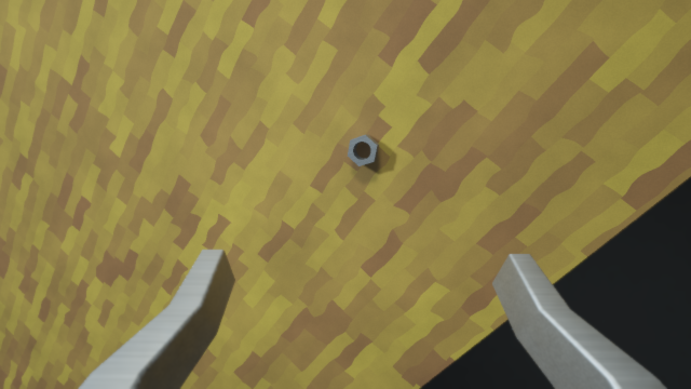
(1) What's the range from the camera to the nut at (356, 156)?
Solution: 0.206 m
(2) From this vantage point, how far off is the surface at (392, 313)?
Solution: 0.233 m
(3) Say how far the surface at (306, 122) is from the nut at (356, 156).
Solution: 0.047 m
